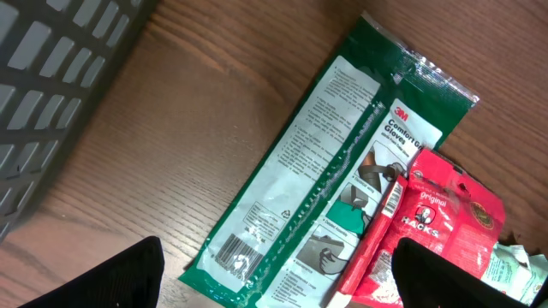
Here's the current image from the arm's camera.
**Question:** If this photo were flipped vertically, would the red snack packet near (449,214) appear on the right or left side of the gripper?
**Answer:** Right.

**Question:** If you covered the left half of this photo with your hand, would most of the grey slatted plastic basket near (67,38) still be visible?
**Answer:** No.

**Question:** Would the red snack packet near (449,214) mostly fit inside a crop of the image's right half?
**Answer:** Yes.

